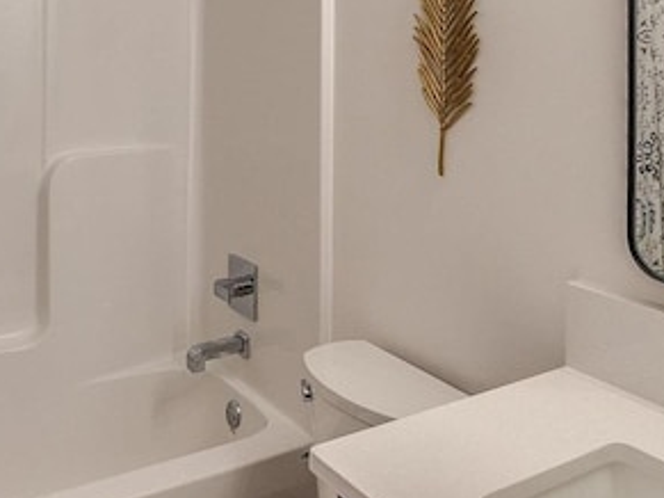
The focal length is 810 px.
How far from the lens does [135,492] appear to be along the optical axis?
1.68m

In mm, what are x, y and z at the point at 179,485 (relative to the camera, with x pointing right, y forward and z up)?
(-333, 1713, -514)

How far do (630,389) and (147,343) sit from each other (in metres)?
1.66

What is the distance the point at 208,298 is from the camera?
2.55m

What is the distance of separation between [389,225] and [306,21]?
1.80 feet

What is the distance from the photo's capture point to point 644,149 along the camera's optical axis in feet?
3.92

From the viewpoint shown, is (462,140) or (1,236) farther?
(1,236)

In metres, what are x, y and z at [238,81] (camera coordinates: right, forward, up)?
(-0.26, 2.31, 0.47)

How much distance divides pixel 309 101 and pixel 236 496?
934mm

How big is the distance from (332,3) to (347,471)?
4.11ft

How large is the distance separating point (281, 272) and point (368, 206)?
40cm

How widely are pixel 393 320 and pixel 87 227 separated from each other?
1.06 meters

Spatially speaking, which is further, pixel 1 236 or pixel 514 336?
pixel 1 236

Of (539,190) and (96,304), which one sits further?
(96,304)

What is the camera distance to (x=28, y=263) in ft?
7.50

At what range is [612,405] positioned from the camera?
1135 mm

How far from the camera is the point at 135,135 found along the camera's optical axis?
8.01 ft

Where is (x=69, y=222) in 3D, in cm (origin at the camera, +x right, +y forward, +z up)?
(-76, 232, 7)

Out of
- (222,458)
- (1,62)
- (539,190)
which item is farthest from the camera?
(1,62)

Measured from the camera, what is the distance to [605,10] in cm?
126

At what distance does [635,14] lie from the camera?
1.20m

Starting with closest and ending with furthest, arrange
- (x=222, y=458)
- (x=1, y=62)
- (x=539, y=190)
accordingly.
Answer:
(x=539, y=190), (x=222, y=458), (x=1, y=62)

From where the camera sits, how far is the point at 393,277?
5.73 feet
